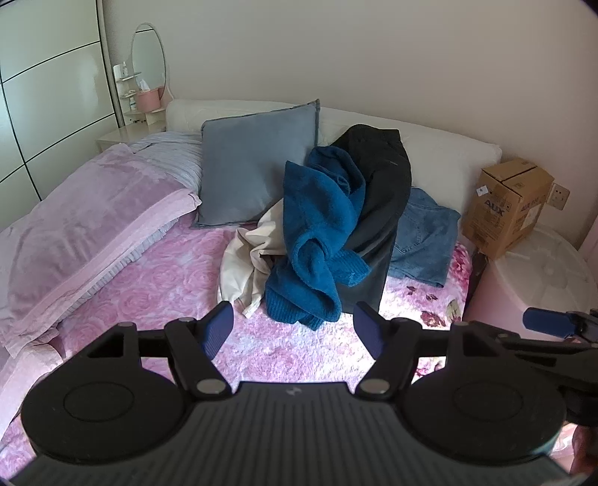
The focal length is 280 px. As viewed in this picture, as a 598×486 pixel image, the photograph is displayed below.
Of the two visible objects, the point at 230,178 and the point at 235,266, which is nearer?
the point at 235,266

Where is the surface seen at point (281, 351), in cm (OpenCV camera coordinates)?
(-2.3, 23.2, 53.9)

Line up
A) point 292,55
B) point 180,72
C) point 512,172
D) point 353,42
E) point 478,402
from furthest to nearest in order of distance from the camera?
point 180,72 > point 292,55 > point 353,42 > point 512,172 > point 478,402

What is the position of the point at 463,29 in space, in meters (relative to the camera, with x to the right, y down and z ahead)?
(0.544, -0.665, 0.570)

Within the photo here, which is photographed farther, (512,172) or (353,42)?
(353,42)

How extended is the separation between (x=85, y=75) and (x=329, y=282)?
214.1cm

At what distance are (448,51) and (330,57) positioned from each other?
430 millimetres

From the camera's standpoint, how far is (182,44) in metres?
1.110

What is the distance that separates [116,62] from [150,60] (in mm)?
450

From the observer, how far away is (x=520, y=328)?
52.6cm

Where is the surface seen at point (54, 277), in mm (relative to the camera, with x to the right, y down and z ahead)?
(-603, 99, 508)

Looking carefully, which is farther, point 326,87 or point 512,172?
point 326,87

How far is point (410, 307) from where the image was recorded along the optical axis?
1.933ft

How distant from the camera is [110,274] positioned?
0.680 m

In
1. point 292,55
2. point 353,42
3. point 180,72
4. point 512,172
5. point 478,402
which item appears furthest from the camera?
point 180,72

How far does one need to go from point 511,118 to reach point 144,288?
4.093ft

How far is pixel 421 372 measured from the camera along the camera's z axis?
0.459 m

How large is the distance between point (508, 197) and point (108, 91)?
2.369 metres

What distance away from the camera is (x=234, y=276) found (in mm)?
662

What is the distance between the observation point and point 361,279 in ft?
1.882

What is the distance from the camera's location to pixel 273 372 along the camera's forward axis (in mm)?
503

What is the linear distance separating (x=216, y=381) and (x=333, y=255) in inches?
19.80

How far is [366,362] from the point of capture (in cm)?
49.9
